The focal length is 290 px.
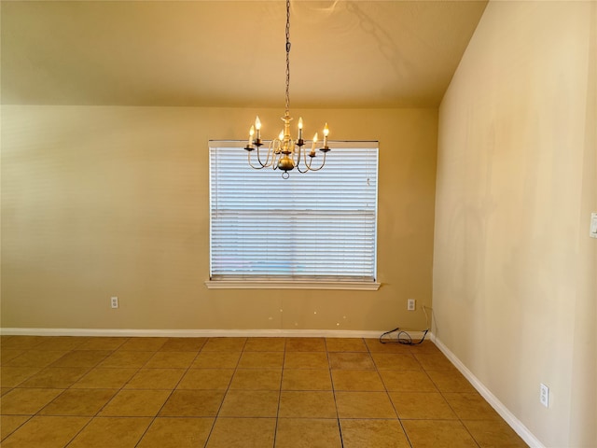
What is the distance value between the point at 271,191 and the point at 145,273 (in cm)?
165

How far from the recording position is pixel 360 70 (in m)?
2.62

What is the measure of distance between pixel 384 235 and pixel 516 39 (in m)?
1.86

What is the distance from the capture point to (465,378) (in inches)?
94.1

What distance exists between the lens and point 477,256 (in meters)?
2.28

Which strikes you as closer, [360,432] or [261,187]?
[360,432]

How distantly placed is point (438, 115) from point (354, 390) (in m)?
2.74

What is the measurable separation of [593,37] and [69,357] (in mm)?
4368

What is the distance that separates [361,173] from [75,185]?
308cm

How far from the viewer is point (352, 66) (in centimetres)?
258

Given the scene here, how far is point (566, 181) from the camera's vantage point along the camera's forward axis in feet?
4.86

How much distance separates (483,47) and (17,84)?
4.21 m

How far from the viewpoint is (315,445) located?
169 cm

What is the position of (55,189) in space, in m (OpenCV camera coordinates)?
(-2.60, -0.36, 3.07)

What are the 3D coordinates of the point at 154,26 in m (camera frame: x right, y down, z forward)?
(-1.17, -1.61, 2.33)

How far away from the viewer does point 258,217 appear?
3137 mm

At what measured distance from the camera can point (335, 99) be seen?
9.53 feet

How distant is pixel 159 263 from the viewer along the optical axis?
10.2ft

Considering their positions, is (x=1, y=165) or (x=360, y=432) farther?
(x=1, y=165)

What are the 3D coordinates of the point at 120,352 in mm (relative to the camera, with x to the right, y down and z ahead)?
(-1746, 1261, 2814)

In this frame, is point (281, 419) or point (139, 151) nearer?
point (281, 419)
